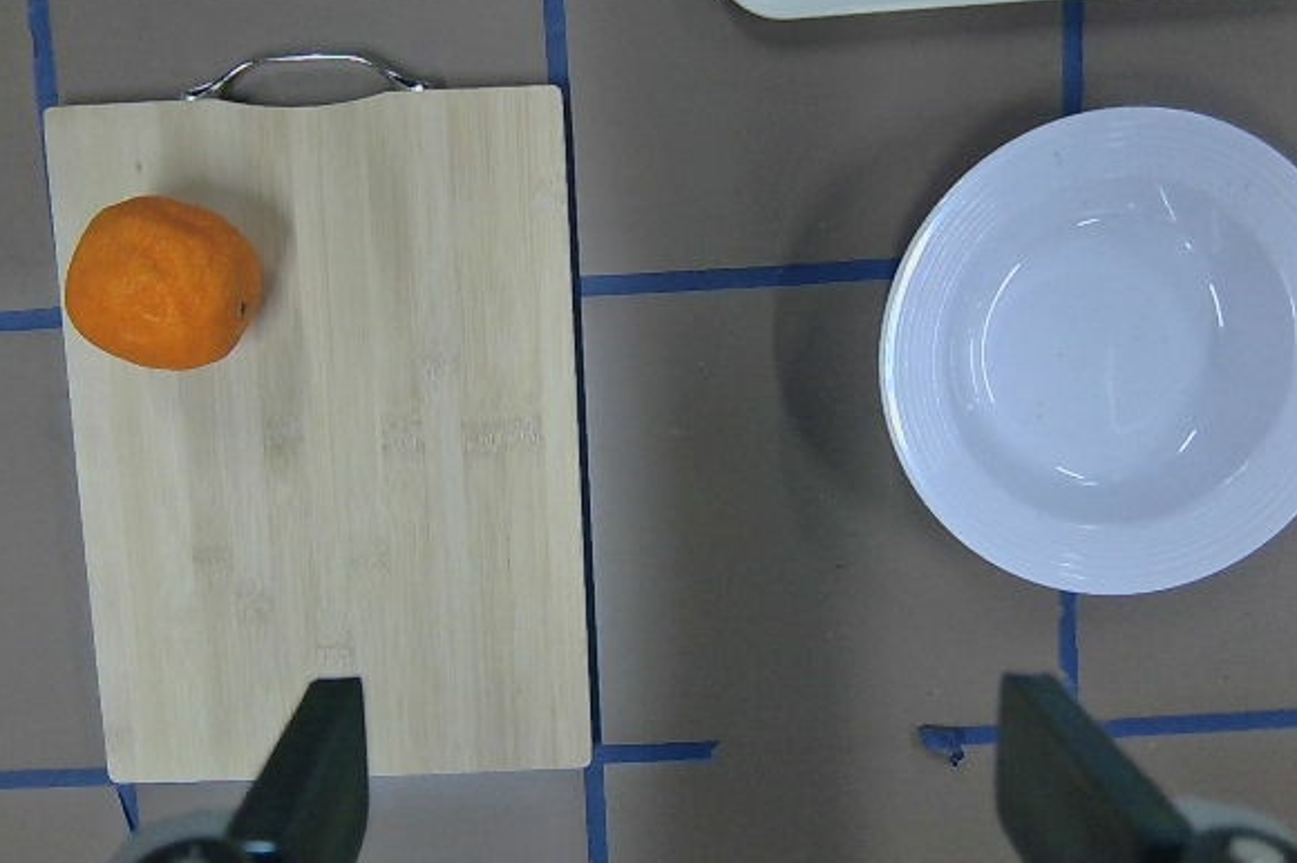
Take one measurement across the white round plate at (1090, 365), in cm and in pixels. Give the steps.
Actual size ≈ 22.3 cm
Edge pixels: (1091, 112), (1091, 591)
Size in the image = 591 − 112 = 479 px
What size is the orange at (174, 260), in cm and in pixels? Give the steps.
Actual size ≈ 6.9 cm
Edge pixels: (134, 360), (196, 207)
Size in the image = √((196 − 134)² + (360 − 207)²) = 165 px
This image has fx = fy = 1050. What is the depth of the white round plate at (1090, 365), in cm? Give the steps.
Distance = focal length × actual size ÷ size in the image = 1050 × 22.3 ÷ 479 = 48.9 cm
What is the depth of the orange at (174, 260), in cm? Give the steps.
Distance = focal length × actual size ÷ size in the image = 1050 × 6.9 ÷ 165 = 43.9 cm
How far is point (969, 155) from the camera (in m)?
0.486
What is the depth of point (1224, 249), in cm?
48.7
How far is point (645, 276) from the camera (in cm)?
49.6
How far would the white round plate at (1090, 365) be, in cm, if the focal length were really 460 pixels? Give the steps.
Distance = focal length × actual size ÷ size in the image = 460 × 22.3 ÷ 479 = 21.4 cm
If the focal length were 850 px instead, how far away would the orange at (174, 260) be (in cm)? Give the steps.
Distance = focal length × actual size ÷ size in the image = 850 × 6.9 ÷ 165 = 35.5 cm
